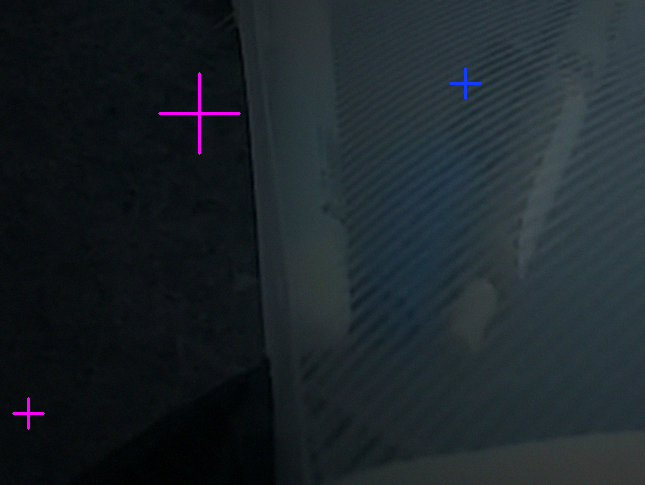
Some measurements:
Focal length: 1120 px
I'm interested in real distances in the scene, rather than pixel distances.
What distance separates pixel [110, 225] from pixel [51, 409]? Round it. 5 centimeters
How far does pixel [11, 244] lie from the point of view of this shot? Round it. 27 centimeters
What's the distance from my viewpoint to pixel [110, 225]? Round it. 27 centimeters
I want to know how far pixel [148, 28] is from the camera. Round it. 27 centimeters
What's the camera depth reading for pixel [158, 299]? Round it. 27 centimeters
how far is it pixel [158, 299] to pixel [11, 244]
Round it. 4 centimeters
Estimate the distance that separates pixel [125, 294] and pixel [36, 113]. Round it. 5 centimeters
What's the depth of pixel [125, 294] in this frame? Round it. 27 centimeters
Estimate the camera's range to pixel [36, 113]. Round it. 27 centimeters
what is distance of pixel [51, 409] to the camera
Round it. 27 centimeters
